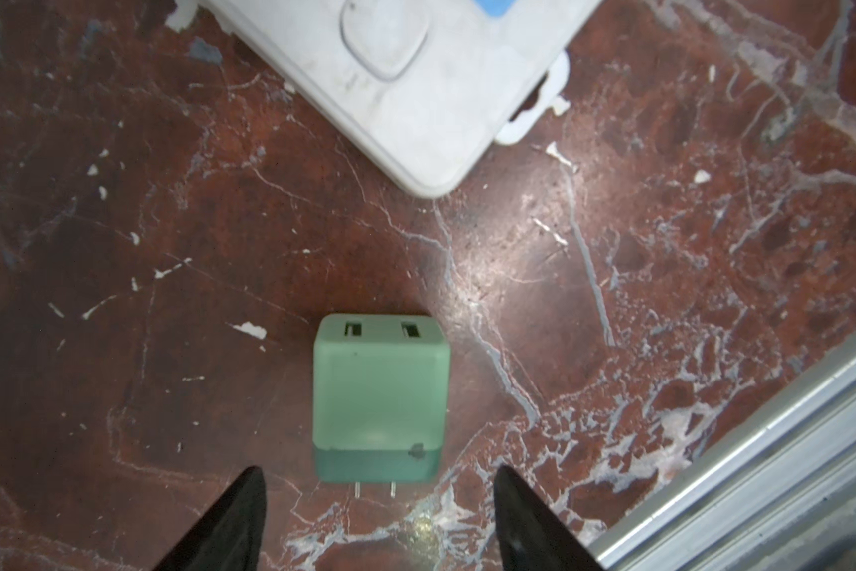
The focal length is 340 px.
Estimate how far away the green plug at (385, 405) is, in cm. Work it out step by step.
Real size ≈ 4.0 cm
Edge pixels: (313, 404), (446, 407)
Size in the image = √((446 − 313)² + (407 − 404)²) = 133 px
Depth = focal length × real size ÷ size in the image = 340 × 4.0 ÷ 133 = 10.2 cm
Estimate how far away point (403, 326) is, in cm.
10.7
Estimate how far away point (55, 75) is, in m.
0.09
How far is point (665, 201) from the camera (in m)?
0.11
